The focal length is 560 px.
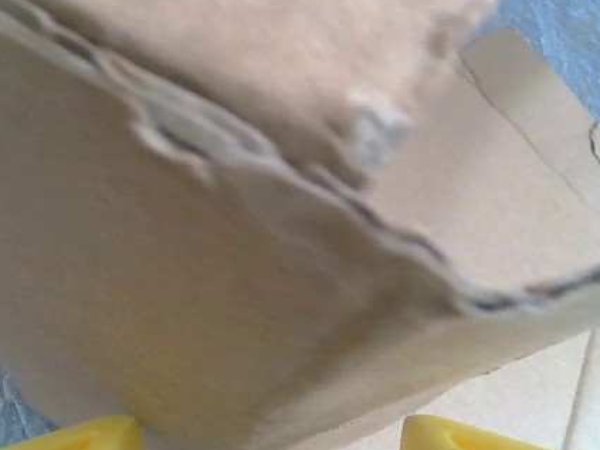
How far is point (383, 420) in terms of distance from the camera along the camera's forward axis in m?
0.23

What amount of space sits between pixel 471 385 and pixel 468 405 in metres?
0.01

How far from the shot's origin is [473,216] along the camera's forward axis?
316 mm

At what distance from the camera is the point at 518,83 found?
403 millimetres

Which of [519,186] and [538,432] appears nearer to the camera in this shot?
[538,432]

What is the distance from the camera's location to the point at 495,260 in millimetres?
311

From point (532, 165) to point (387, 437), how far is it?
0.713 ft

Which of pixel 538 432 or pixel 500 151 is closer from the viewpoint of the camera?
pixel 538 432

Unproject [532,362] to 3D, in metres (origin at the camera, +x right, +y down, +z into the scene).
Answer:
(0.120, 0.071, 0.294)

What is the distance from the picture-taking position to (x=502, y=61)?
406mm

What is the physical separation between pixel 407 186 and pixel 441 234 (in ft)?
0.10

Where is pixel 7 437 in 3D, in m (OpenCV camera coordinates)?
(-0.089, 0.065, 0.162)

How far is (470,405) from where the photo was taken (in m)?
0.26

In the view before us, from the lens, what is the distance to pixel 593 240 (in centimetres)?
37.2

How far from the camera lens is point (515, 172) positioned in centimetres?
35.5

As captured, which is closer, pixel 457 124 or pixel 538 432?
pixel 538 432

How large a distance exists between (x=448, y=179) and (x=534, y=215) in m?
0.07

